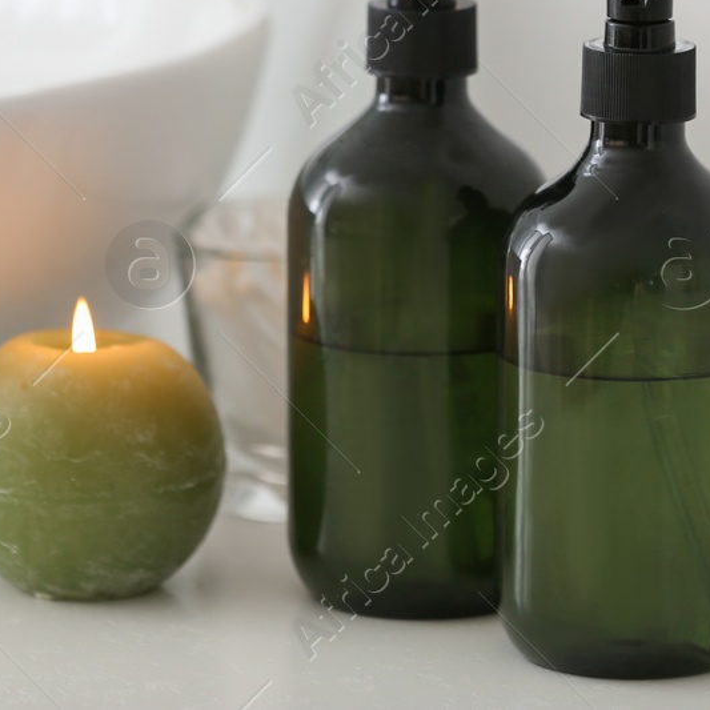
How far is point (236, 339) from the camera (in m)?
1.790
